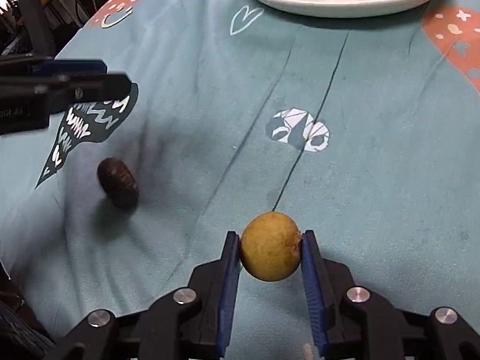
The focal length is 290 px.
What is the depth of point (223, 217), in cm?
18.5
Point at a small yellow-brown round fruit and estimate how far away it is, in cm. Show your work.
Pixel: (272, 236)
Edges: (271, 211), (271, 281)
Size in pixels = 281 − 211 = 70 px
Actual size ≈ 2.8 cm
Depth = focal length × actual size ÷ size in pixels = 290 × 2.8 ÷ 70 = 11.6 cm
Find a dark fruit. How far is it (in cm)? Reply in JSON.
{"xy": [118, 185], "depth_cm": 19.6}
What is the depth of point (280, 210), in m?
0.179
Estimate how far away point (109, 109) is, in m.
0.272
